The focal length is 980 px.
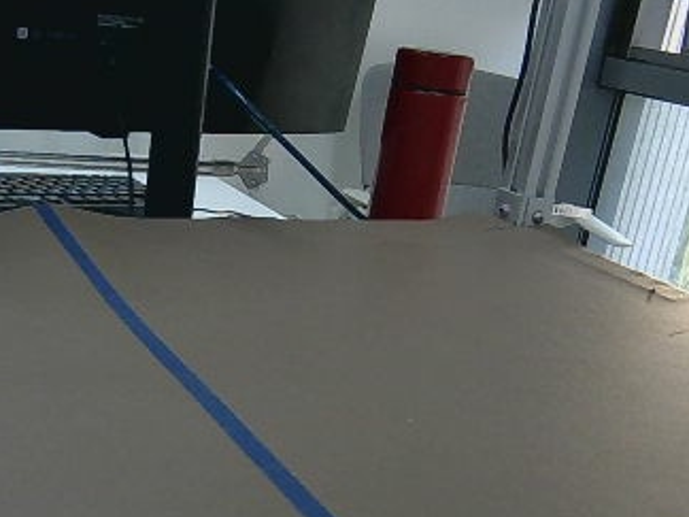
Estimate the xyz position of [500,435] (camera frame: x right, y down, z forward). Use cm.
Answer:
(6.4, 7.3, 41.6)

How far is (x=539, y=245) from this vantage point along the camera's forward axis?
2.441ft

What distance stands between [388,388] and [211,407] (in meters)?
0.089

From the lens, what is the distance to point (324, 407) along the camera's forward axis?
409 millimetres

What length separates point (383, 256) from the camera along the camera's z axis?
65.3 cm

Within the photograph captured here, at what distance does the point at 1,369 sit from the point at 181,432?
0.279 feet

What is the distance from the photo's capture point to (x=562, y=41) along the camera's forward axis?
2.486 feet

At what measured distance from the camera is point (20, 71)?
70.5 centimetres

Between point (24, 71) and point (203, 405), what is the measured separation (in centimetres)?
41.4

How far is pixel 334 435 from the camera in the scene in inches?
15.21

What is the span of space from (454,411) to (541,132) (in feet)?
1.304

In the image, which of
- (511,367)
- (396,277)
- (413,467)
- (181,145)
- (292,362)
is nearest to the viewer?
(413,467)

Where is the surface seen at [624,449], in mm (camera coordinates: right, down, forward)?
(115, 80, 424)

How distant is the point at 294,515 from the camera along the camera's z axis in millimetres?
321

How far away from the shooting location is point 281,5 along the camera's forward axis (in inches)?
33.33

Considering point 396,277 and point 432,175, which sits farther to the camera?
point 432,175

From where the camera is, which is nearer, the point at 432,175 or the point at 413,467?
the point at 413,467

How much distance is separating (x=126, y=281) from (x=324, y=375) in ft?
0.457

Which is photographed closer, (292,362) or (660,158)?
(292,362)

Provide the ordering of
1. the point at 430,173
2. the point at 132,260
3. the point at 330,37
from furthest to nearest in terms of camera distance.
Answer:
the point at 330,37 → the point at 430,173 → the point at 132,260

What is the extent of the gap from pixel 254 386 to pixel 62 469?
11.2 centimetres

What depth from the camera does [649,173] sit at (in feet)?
8.242

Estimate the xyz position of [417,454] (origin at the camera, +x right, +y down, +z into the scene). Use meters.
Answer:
(0.028, 0.076, 0.383)
